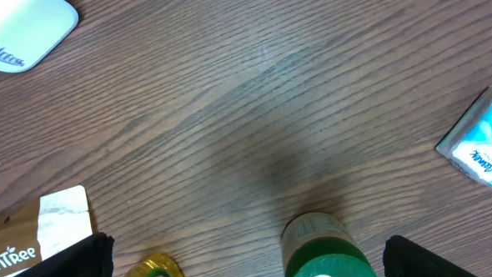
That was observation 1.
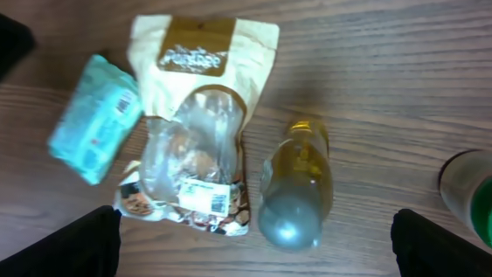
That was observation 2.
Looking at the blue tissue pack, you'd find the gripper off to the right in this shot.
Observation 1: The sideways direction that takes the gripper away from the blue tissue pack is left.
